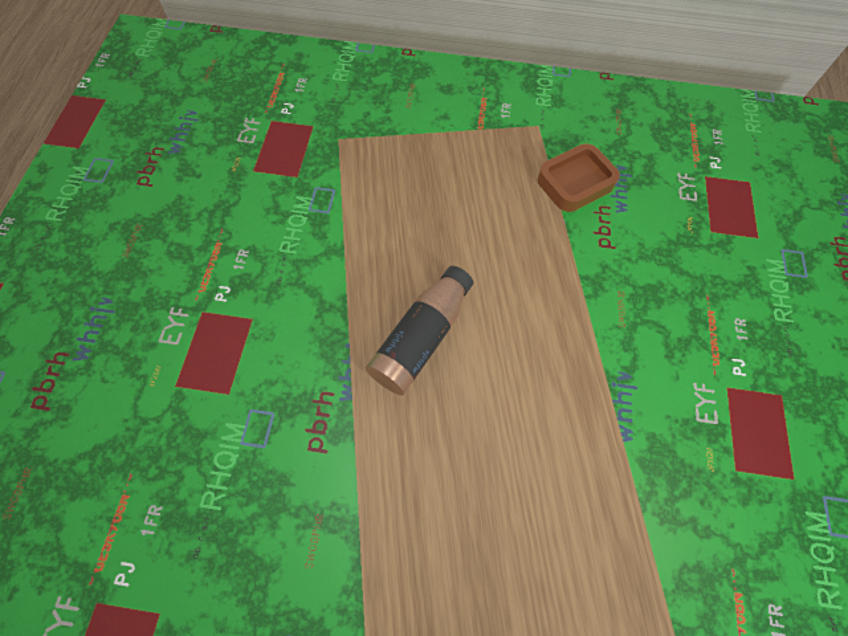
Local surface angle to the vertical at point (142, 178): 90 degrees
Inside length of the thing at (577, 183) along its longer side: 2.4 inches
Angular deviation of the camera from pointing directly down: 25 degrees
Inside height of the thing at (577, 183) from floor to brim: 0.4 inches
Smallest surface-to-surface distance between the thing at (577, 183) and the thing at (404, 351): 5.8 inches
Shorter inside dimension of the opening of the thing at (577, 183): 1.8 inches
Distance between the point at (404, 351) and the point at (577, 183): 11.4 inches
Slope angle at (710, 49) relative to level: 90 degrees
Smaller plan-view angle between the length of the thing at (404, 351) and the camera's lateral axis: 57 degrees
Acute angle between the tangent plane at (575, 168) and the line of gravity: 89 degrees
